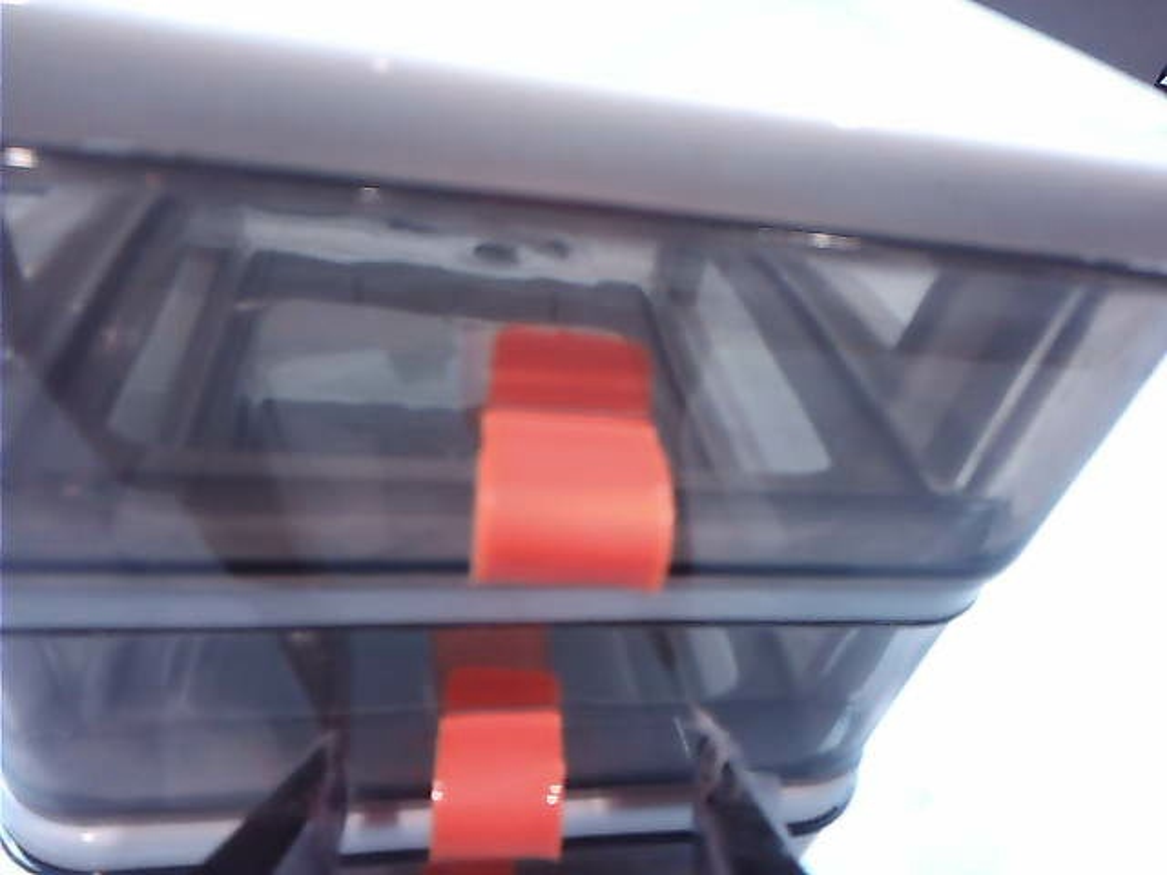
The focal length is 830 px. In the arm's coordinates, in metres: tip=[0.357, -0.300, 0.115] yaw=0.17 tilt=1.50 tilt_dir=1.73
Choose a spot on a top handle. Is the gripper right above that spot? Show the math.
Top handle: pixel (571, 494)
Where the gripper would land: (502, 845)
Error right in the picture ≈ 0.001 m
Error up in the picture ≈ 0.017 m
Picture right, in the arm's axes = (cos(yaw), sin(yaw)) = (cos(0.17), sin(0.17)) = (0.986, 0.169)
Picture up, in the arm's axes = (-sin(yaw), cos(yaw)) = (-0.169, 0.986)
Move = error right × picture right + error up × picture up = 0.001 × (0.986, 0.169) + 0.017 × (-0.169, 0.986) = (-0.002, 0.017) m
New position = tip + move = (0.357, -0.300) + (-0.002, 0.017) = (0.355, -0.283) m
Distance to move = √((-0.002)² + 0.017²) = 0.017 m
Lined up (within 0.02 m)? 0.017 < 0.02, so yes
